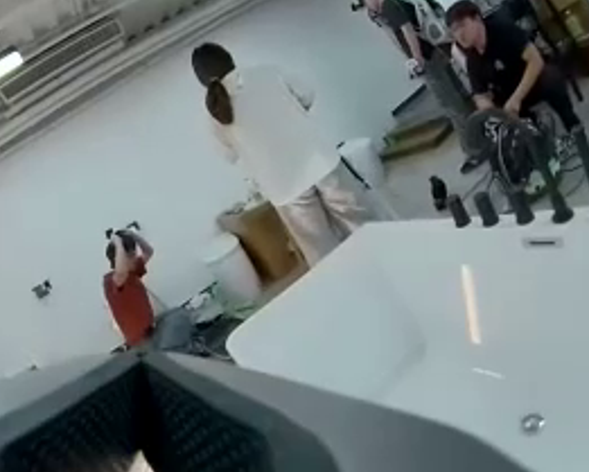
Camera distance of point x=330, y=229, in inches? 62.4 in
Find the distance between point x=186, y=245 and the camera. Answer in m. 3.152 m
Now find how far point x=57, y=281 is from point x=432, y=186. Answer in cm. 310.5 cm
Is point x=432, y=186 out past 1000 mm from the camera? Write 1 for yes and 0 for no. 1
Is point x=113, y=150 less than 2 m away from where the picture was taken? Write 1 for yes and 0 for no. 0
